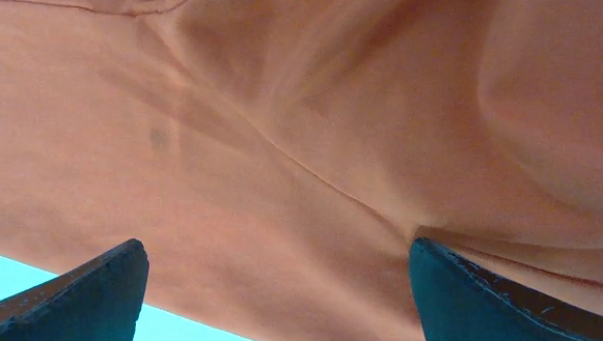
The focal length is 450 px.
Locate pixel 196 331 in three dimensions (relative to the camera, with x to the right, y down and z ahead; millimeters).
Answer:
(-48, 74, 198)

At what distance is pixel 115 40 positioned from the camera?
155 millimetres

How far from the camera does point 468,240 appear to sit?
143mm

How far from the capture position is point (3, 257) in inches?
8.50

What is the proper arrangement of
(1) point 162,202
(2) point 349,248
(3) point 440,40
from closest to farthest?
(3) point 440,40 < (2) point 349,248 < (1) point 162,202

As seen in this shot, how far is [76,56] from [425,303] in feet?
0.486

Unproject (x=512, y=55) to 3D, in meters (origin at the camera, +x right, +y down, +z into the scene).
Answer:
(0.057, -0.031, 0.126)

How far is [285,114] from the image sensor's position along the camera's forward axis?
0.480ft

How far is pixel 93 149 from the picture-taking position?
0.176m

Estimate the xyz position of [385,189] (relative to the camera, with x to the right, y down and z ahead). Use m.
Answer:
(0.026, 0.006, 0.144)

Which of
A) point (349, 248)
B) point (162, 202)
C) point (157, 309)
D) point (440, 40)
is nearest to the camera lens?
point (440, 40)

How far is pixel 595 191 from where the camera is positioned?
0.125 metres

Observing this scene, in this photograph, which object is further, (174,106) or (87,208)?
(87,208)

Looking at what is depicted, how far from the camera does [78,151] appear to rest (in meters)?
0.178

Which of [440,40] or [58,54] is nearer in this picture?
[440,40]

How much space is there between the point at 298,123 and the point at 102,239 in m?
0.108

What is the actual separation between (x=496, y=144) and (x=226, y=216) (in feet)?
0.312

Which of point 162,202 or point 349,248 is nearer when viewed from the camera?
point 349,248

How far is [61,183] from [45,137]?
2.1cm

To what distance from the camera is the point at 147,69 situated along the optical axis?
157mm

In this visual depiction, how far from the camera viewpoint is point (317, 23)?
0.449 ft

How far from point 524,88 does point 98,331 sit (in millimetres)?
130

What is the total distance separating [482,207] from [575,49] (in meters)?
0.049
